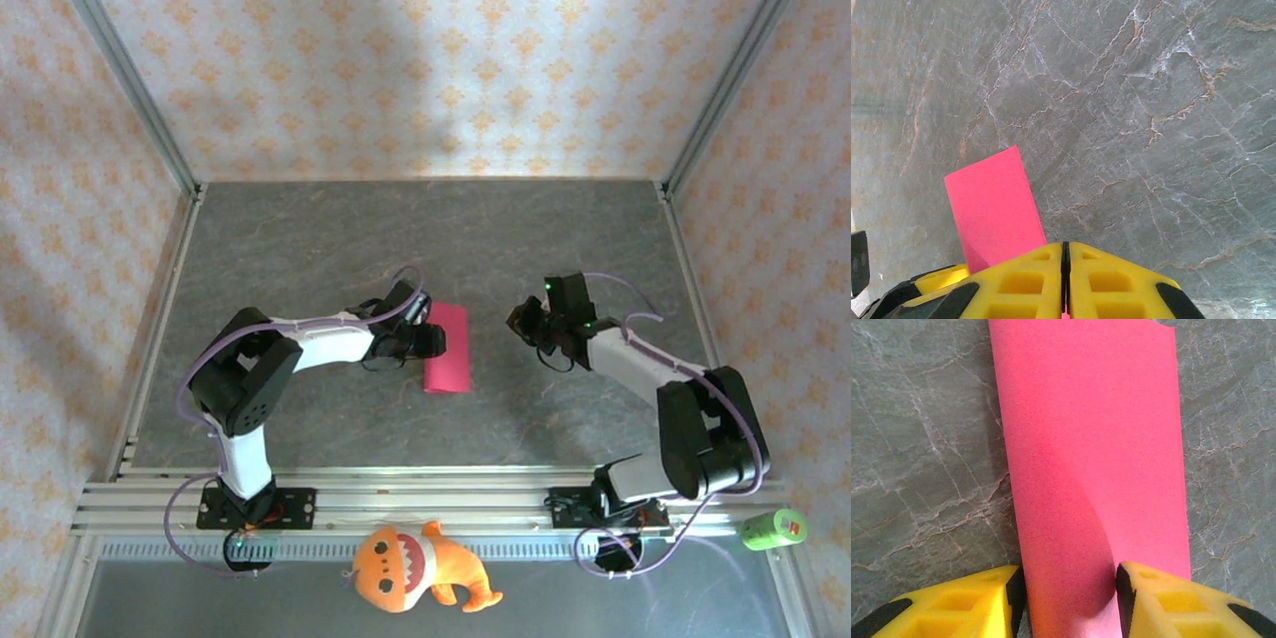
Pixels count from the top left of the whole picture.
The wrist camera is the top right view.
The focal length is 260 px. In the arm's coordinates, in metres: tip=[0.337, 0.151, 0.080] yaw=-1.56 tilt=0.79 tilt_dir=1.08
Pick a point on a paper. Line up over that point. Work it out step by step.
Paper: pixel (994, 209)
Where the gripper would land: (1144, 212)
Error right in the image ≈ -0.133 m
Error up in the image ≈ -0.023 m
Image right, in the arm's axes = (cos(yaw), sin(yaw)) = (cos(-1.56), sin(-1.56)) = (0.011, -1.000)
Image up, in the arm's axes = (-sin(yaw), cos(yaw)) = (1.000, 0.011)
Move = error right × image right + error up × image up = -0.133 × (0.011, -1.000) + (-0.023) × (1.000, 0.011) = (-0.024, 0.133) m
Goal = tip + move = (0.337, 0.151) + (-0.024, 0.133) = (0.313, 0.284) m
Distance to move = √((-0.024)² + 0.133²) = 0.135 m
Already lined up (within 0.02 m)? 0.135 ≥ 0.02, so no
